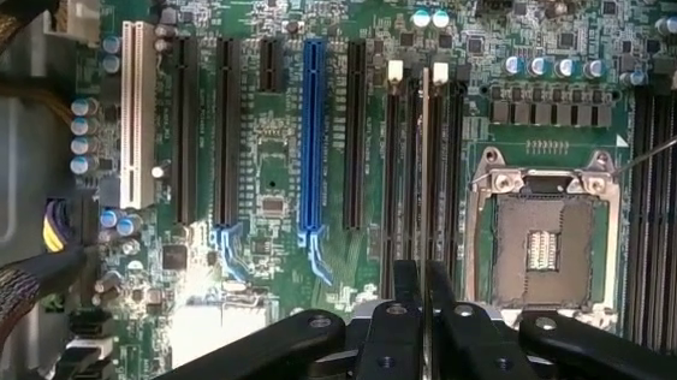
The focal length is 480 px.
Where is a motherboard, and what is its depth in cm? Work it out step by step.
Position in the image: (297, 124)
Edges: (74, 171), (633, 138)
Span in the image = sqrt((633 - 74)^2 + (171 - 138)^2) = 560 px
True span ≈ 27.1 cm
Depth = focal length * true span / span in the image = 480 * 27.1 / 560 = 23.2 cm
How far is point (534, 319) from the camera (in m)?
0.103
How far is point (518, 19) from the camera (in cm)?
23.3
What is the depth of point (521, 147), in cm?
23.4
